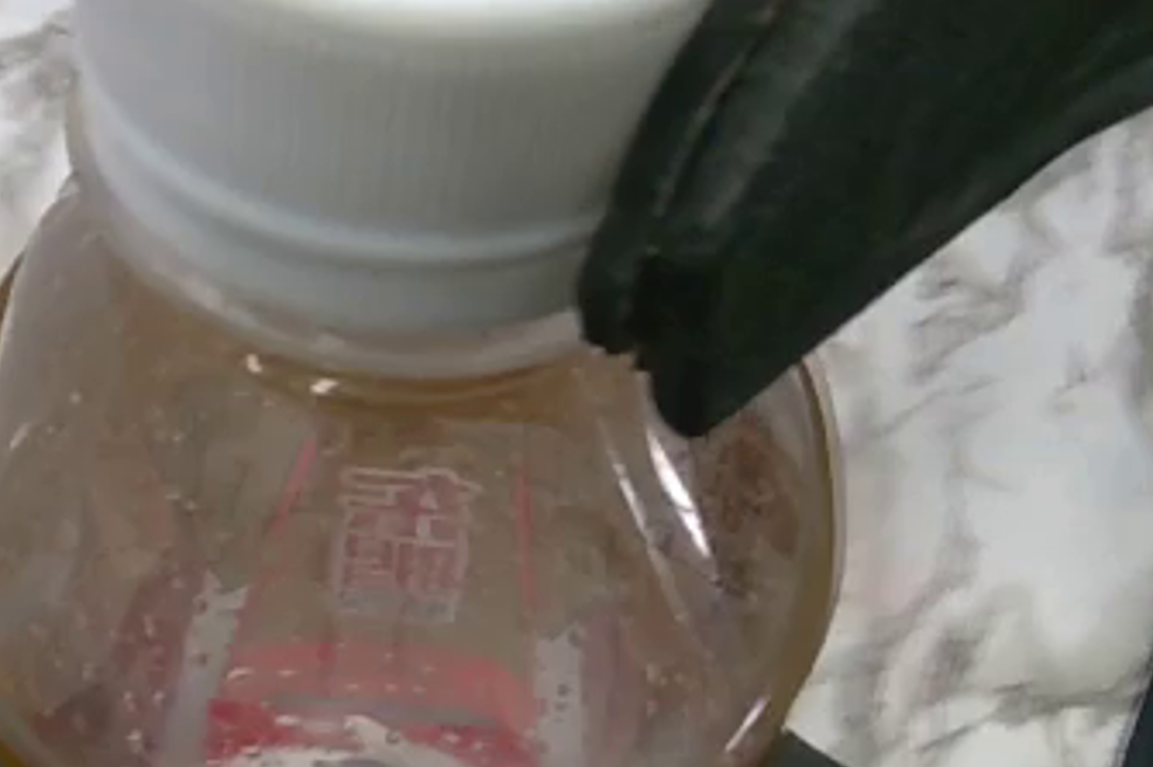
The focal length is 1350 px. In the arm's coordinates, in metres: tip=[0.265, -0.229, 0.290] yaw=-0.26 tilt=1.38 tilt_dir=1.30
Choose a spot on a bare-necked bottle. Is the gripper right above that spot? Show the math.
Bare-necked bottle: at (369, 665)
Spot straight below the gripper: (377, 665)
Offset right in the picture ≈ -0.003 m
Offset up in the picture ≈ -0.026 m
Picture right, in the arm's axes = (cos(yaw), sin(yaw)) = (cos(-0.26), sin(-0.26)) = (0.966, -0.257)
Picture up, in the arm's axes = (-sin(yaw), cos(yaw)) = (0.257, 0.966)
Move = offset right × picture right + offset up × picture up = -0.003 × (0.966, -0.257) + (-0.026) × (0.257, 0.966) = (-0.010, -0.024) m
Target = tip + move = (0.265, -0.229) + (-0.010, -0.024) = (0.255, -0.253) m
Distance to move = √((-0.010)² + (-0.024)²) = 0.026 m
Lined up (within 0.02 m)? 0.026 ≥ 0.02, so no
